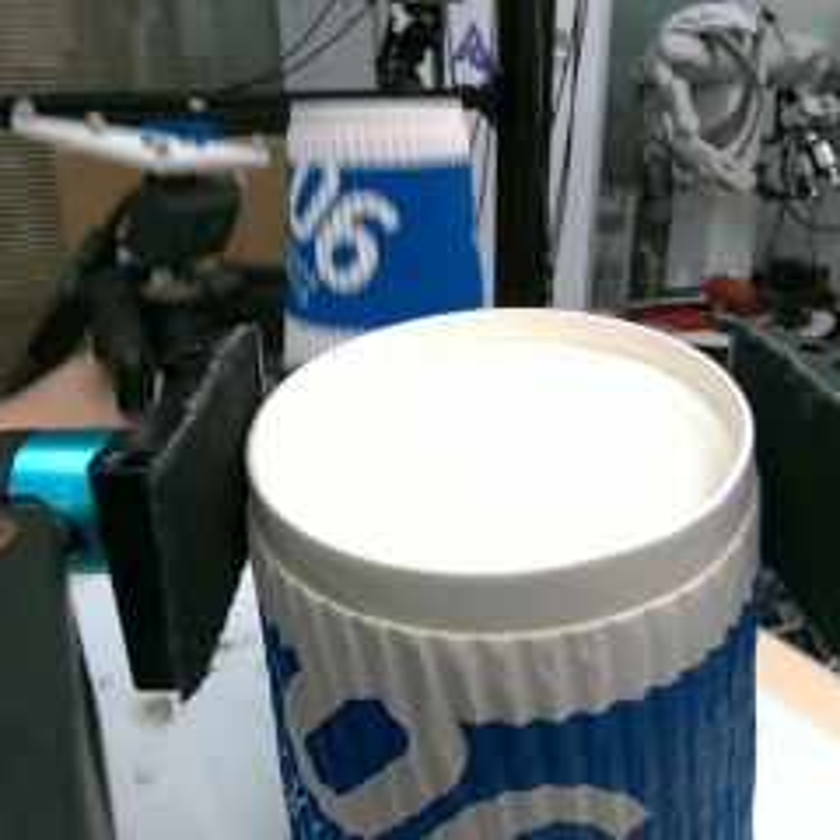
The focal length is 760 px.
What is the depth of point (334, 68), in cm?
219.9
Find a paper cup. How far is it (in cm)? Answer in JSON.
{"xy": [502, 498], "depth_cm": 8.2}
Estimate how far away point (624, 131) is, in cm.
316.5
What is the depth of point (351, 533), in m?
0.077
